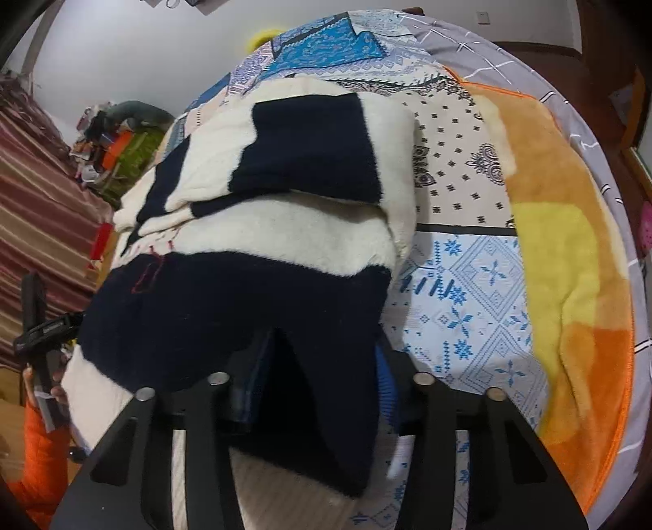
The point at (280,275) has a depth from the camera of 5in.
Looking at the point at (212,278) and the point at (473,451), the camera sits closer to the point at (473,451).
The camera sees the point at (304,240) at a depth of 6in.
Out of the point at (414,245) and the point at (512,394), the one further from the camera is the point at (414,245).
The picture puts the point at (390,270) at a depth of 5in.
